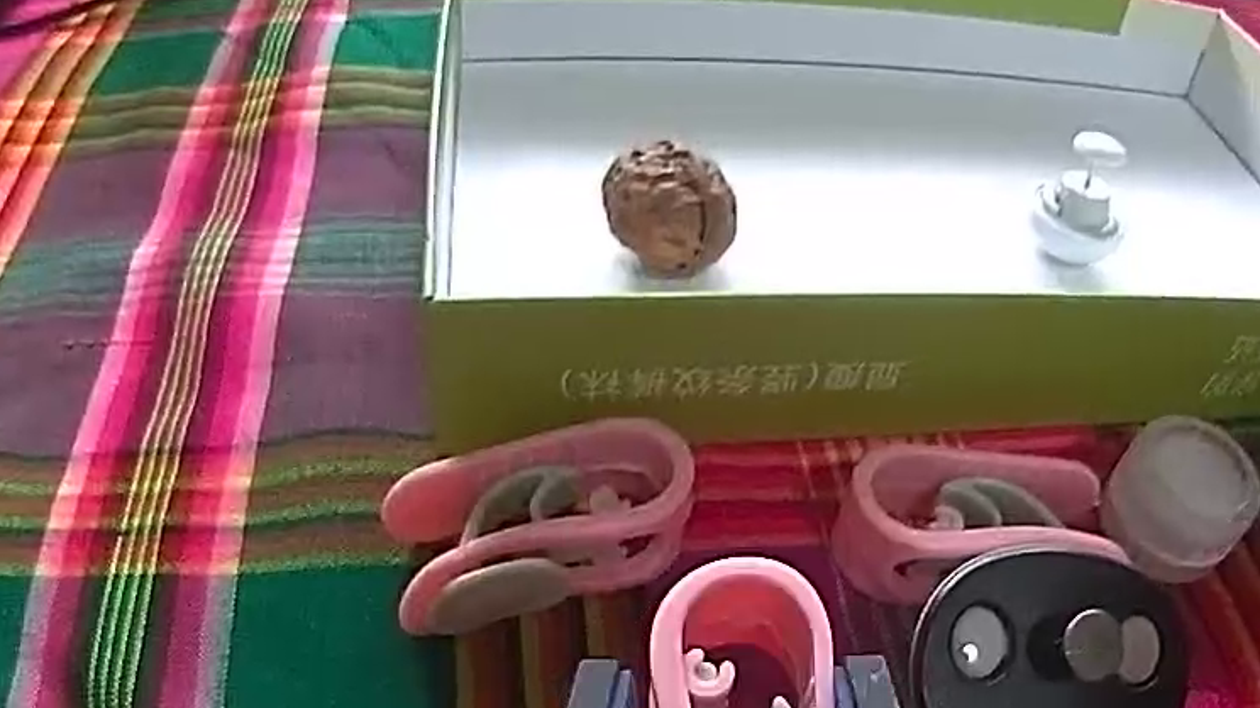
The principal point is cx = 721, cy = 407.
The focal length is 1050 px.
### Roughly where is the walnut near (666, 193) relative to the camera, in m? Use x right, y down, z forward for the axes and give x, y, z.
(-0.012, -0.045, 0.200)

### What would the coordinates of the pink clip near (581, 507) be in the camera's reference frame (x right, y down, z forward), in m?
(-0.023, 0.013, 0.164)

